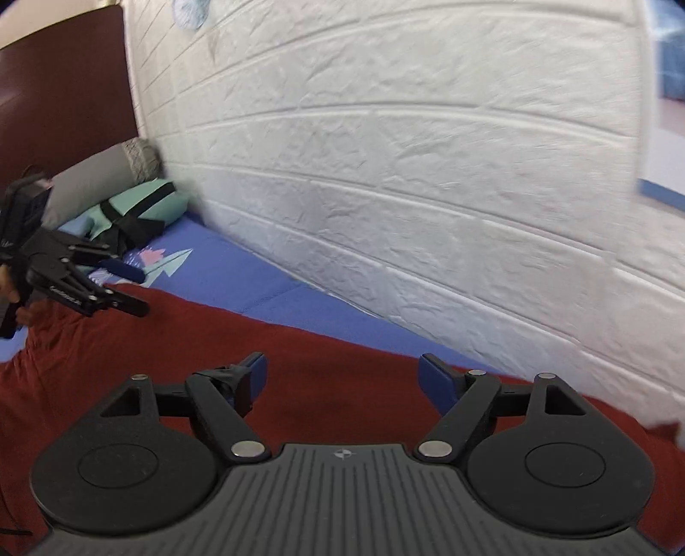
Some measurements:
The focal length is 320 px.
Tell me the distance from the viewpoint to pixel column 520, row 310.
[A] 41.3cm
[B] 22.6cm
Answer: B
Camera-to-red pants at column 180, row 342 range?
[A] 27.3cm
[B] 14.1cm
Answer: A
how far is it the red pants at column 180, row 342 to pixel column 296, row 154
[A] 23.4cm
[B] 11.3cm
Answer: A
Depth reading at pixel column 492, row 106?
[A] 2.0cm
[B] 4.0cm
[C] 8.3cm
[D] 17.1cm
Answer: D
Which of pixel column 537, row 250 and pixel column 296, row 154 is at the greater distance from the camera?
[A] pixel column 537, row 250
[B] pixel column 296, row 154
Answer: B
how far is pixel column 304, row 166 from pixel column 492, row 106 in real life
[A] 37.8cm
[B] 22.0cm
[C] 111.5cm
[D] 64.9cm
Answer: B
Pixel column 97, row 345 is less than 60cm from camera, true?
[A] Yes
[B] No
Answer: A
Please compare pixel column 183, row 179 and pixel column 304, row 166 and say which is nearer to the camera.
[A] pixel column 183, row 179
[B] pixel column 304, row 166
Answer: B
